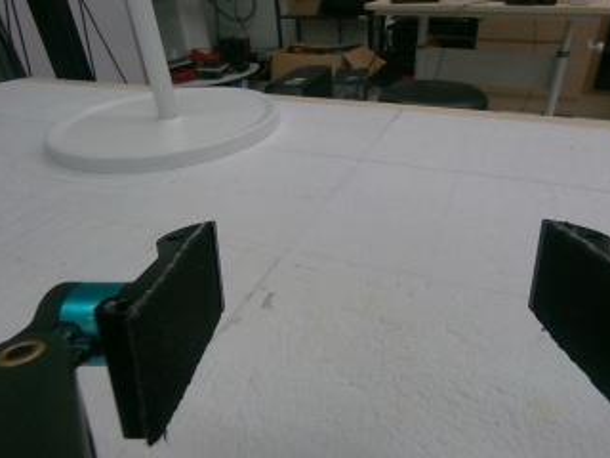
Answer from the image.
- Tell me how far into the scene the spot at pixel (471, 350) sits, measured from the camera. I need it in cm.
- Approx. 15.9 centimetres.
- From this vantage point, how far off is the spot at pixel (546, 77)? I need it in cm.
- Approx. 169.9 centimetres.
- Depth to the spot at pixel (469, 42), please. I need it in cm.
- Approx. 197.9 centimetres.
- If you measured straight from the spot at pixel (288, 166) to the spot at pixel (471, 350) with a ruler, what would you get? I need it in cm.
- Approx. 19.9 centimetres.
